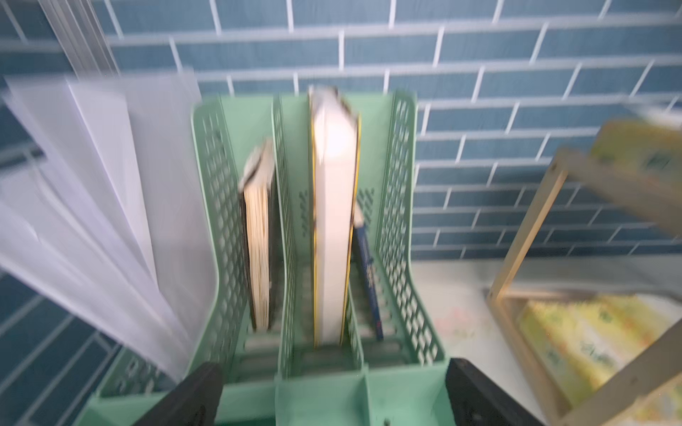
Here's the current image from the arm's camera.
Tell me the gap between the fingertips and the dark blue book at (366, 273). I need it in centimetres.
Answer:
16.9 cm
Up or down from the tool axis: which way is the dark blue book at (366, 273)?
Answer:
down
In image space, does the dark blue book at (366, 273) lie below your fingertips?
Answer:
no
